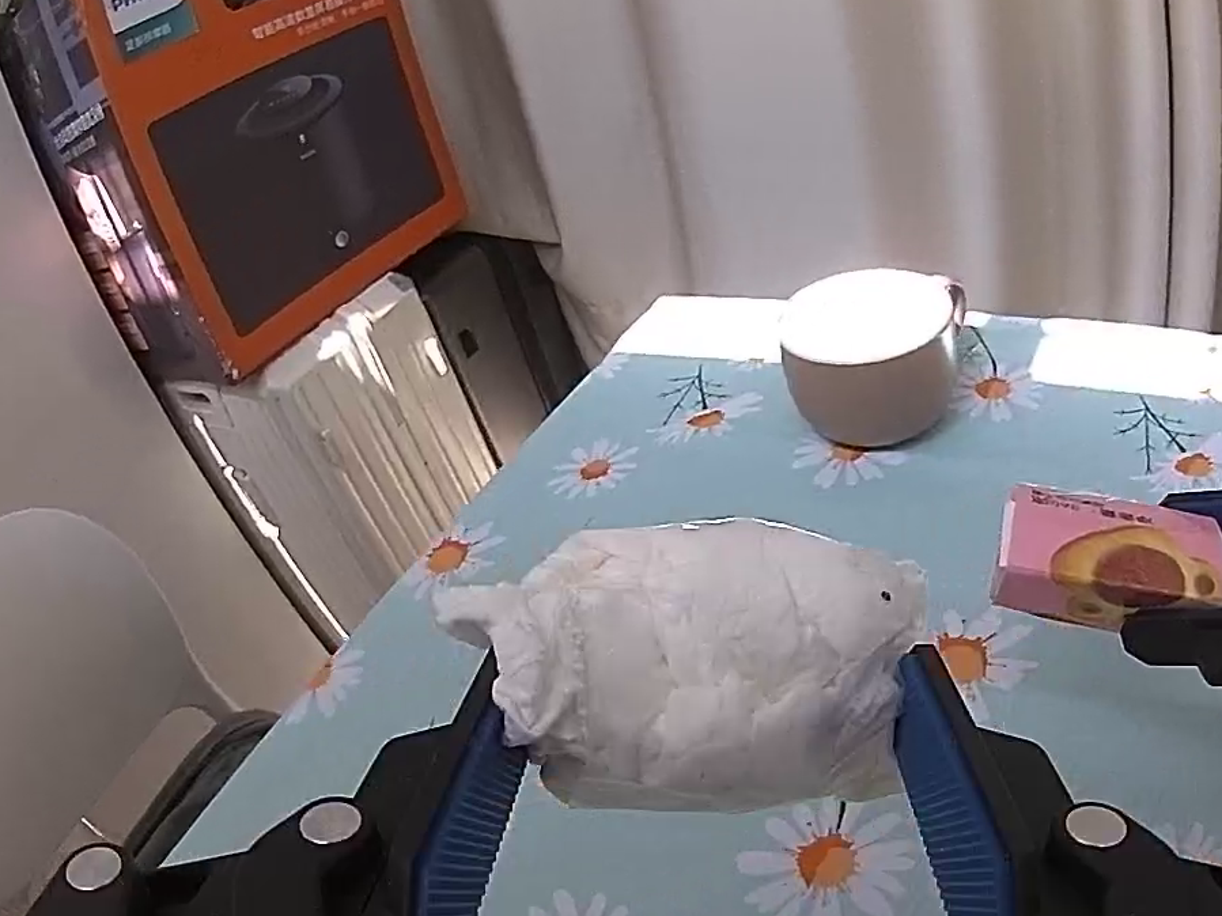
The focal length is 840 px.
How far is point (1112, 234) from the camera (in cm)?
76.1
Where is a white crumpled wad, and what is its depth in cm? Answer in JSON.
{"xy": [699, 672], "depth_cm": 10.3}
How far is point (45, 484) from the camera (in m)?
0.82
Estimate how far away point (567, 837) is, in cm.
31.0
